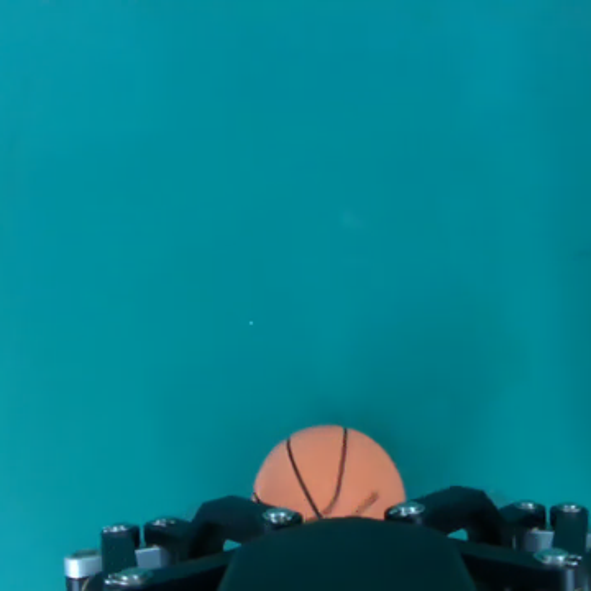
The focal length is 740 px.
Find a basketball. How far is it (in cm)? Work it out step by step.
Location: (329, 476)
Edge pixels: (258, 474), (395, 470)
Size in pixels = sqrt((395 - 258)^2 + (474 - 470)^2) = 137 px
Actual size: about 5.2 cm
Distance = focal length * actual size / size in pixels = 740 * 5.2 / 137 = 28.1 cm
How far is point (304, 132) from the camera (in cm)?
31.1
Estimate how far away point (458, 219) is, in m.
0.314
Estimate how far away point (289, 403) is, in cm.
31.9
